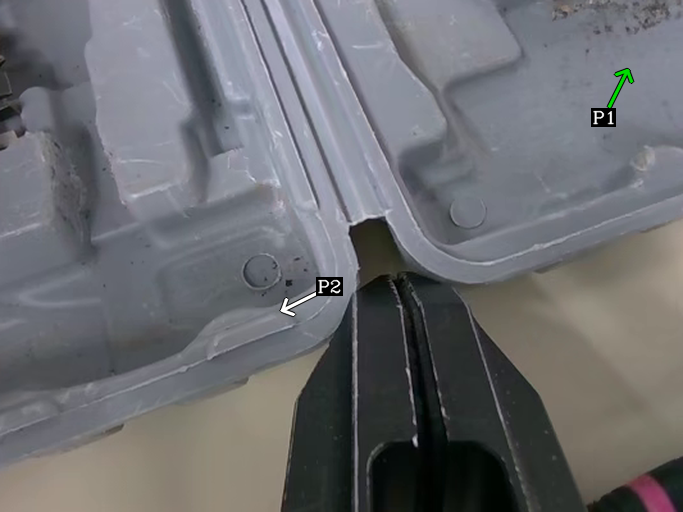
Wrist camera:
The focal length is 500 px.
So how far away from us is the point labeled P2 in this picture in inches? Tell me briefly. Close to 3.4 inches.
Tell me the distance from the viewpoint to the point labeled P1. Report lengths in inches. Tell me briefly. 4.8 inches or so.
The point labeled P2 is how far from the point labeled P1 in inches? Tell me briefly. 4.0 inches or so.
